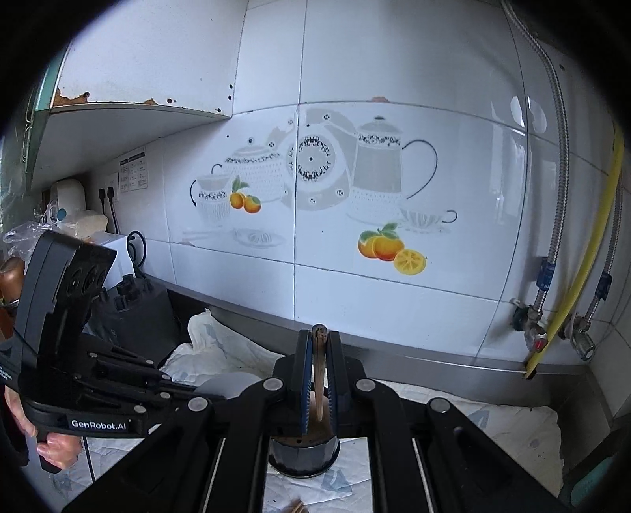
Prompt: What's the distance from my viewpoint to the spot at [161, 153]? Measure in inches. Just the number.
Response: 16.2

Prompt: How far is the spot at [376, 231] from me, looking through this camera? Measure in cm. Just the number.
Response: 32.8

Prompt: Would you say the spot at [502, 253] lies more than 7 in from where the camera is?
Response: Yes.

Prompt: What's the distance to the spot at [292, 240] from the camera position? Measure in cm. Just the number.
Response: 37.8

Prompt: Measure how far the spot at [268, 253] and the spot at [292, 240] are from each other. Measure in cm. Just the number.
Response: 5.3

